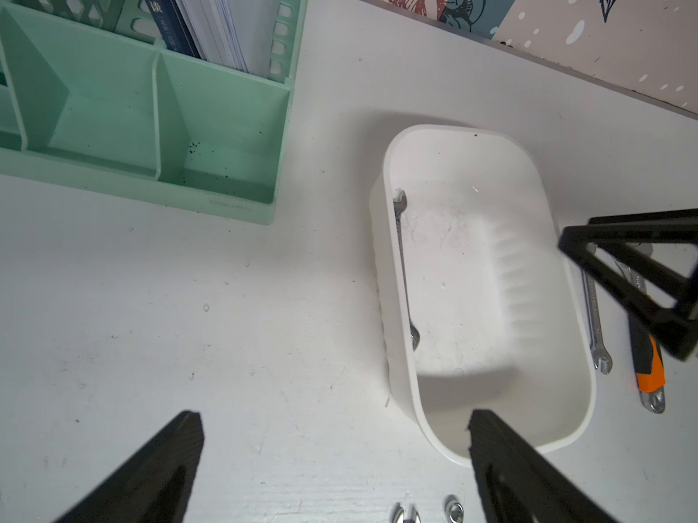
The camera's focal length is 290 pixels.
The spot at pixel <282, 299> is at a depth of 0.25 metres.
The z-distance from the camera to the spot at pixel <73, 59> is 0.19 metres.
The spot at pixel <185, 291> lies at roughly 0.23 metres from the camera.
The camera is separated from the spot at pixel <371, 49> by 0.35 metres.
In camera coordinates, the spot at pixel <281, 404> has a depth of 0.24 metres.
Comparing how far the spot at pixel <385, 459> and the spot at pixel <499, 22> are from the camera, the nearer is the spot at pixel <385, 459>.
